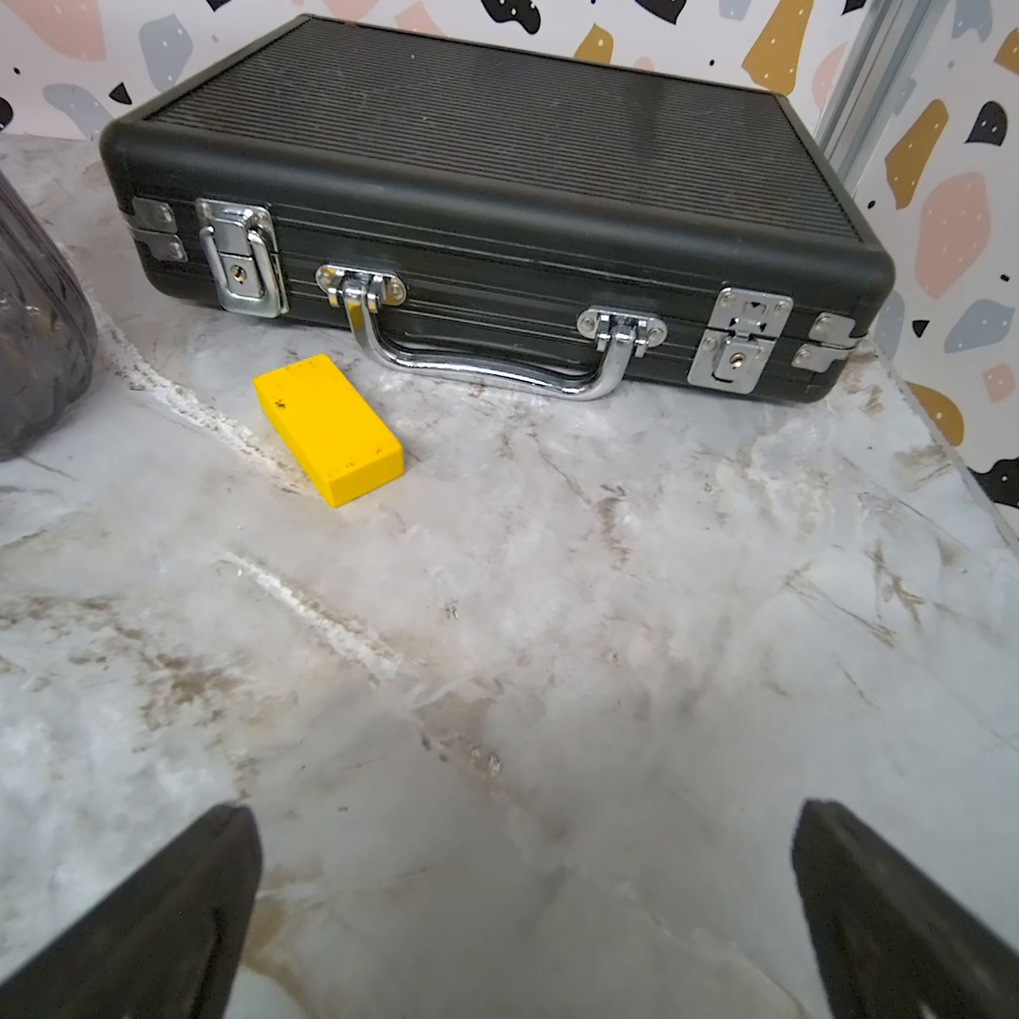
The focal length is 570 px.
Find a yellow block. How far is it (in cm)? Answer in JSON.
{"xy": [346, 447], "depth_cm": 20.0}
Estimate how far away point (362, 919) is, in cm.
13.4
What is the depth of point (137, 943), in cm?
6.8
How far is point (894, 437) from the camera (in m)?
0.268
